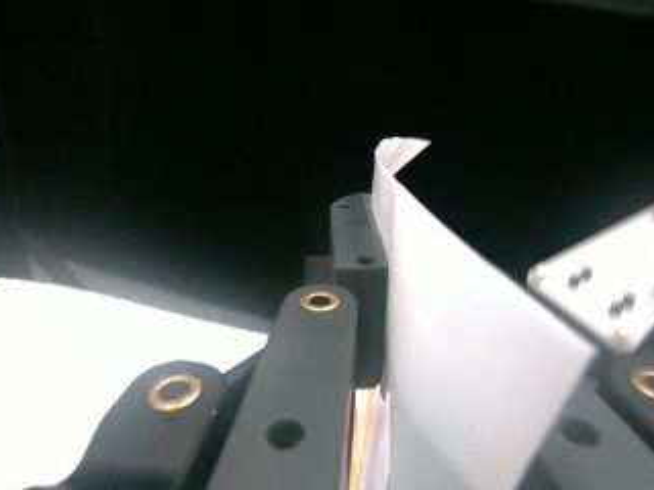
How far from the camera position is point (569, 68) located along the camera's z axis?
0.866m

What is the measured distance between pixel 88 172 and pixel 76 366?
1047 millimetres

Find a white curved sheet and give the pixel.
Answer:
[450, 346]

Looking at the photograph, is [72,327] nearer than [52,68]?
Yes

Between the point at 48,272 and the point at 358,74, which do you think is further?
the point at 48,272

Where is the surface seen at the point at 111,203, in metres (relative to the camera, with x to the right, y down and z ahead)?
(-0.594, -0.116, 1.234)

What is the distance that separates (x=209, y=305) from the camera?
4.180 feet

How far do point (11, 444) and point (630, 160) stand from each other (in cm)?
107.5

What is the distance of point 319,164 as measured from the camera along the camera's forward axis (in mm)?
1054

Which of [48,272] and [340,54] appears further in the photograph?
[48,272]

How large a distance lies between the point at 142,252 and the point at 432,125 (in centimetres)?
86.7

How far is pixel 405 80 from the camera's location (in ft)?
3.098

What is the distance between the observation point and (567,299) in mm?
193

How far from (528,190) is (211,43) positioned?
2.586 feet

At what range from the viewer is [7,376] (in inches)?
11.85

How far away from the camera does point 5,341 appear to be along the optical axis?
0.330 m

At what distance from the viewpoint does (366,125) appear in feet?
3.268

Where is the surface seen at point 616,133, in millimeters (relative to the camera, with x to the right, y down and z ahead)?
(595, -229, 886)
